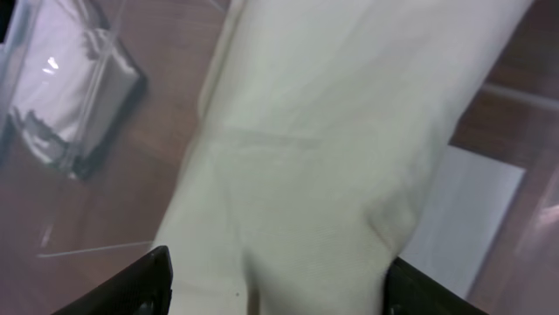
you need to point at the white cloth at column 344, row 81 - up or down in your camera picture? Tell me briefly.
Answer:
Up, in the image.
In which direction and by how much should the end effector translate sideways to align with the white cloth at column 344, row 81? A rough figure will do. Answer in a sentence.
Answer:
I'd say 4 cm to the right.
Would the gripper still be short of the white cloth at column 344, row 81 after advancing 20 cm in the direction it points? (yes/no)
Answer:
No.
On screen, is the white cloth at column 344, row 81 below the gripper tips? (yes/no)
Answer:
No.
